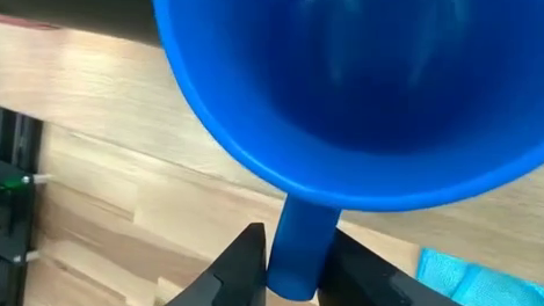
The spot at pixel (333, 242) and the spot at pixel (169, 189): which of them is farther from the lens? Reply in plain English.

Between the spot at pixel (333, 242) and the spot at pixel (169, 189), the more distant from the lens is the spot at pixel (169, 189).

Distance, the spot at pixel (169, 189) to the spot at pixel (50, 2)? Reply in plain English.

From the spot at pixel (169, 189) to the spot at pixel (50, 2) it is 28.7 cm.

From where the camera stands, is the spot at pixel (421, 279) or the spot at pixel (74, 17) closer? Reply in plain English.

Comparing the spot at pixel (421, 279) and the spot at pixel (74, 17), the smaller distance from the camera belongs to the spot at pixel (74, 17).

Where along the depth axis is the spot at pixel (50, 2), counting from the camera? Reply in plain English.

Looking through the camera, the spot at pixel (50, 2) is about 11.5 cm away.

